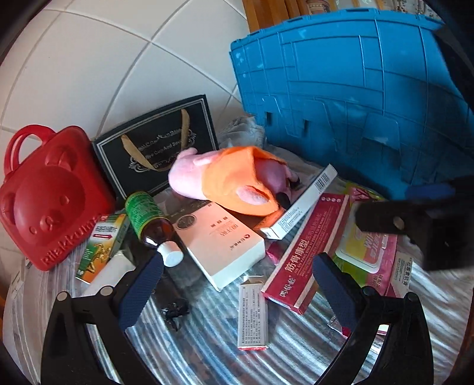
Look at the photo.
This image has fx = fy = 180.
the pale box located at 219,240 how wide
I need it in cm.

7.5 cm

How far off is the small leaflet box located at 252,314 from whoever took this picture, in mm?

153 mm

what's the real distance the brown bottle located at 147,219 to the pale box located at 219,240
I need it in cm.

9.9 cm

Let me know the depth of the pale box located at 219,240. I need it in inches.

8.4 in

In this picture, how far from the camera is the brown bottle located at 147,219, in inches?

8.7 in

